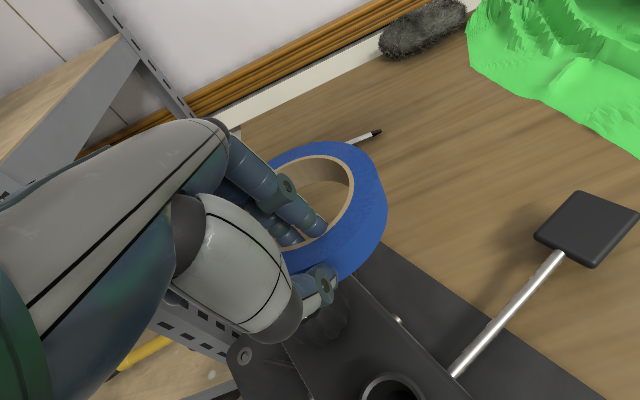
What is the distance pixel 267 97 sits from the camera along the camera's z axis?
26.11 inches

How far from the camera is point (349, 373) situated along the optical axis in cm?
20.9

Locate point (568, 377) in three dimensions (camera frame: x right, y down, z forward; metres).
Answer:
(0.156, 0.111, 0.192)

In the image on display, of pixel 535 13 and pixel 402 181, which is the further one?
pixel 535 13

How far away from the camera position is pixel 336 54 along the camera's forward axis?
63.7cm

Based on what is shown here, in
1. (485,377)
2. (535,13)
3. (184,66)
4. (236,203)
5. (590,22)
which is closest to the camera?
(236,203)

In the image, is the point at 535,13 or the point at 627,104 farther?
the point at 535,13

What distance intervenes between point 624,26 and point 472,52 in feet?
0.552

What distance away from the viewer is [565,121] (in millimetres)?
322

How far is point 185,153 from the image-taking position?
0.297 ft

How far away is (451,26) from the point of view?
50.6cm

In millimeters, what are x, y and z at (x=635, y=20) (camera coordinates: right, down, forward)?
(391, -222, 380)

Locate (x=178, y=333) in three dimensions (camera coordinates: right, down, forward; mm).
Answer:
(-170, 160, 368)

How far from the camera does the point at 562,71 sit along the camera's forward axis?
0.356m

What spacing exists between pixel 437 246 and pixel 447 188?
71 mm

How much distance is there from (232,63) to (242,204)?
55.0 cm

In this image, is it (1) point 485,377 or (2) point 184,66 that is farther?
(2) point 184,66

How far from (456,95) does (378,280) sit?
285 mm

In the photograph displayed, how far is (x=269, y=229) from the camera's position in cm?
17.6

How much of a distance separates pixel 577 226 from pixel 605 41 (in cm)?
28.3

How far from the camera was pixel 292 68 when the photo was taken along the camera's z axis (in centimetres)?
64.1

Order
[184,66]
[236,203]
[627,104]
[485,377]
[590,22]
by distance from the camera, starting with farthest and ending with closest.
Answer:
[184,66] > [590,22] > [627,104] > [485,377] > [236,203]

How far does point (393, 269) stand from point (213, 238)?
23.1cm
